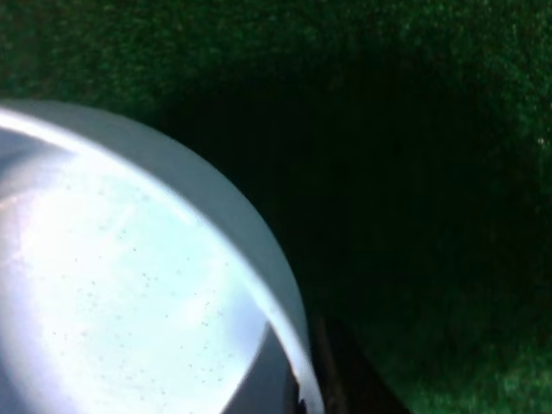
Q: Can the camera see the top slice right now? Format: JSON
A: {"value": false}
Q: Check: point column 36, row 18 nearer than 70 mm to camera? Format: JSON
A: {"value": false}
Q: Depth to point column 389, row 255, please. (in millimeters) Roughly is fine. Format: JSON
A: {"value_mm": 183}
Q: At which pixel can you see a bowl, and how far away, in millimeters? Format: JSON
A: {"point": [124, 298], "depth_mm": 147}
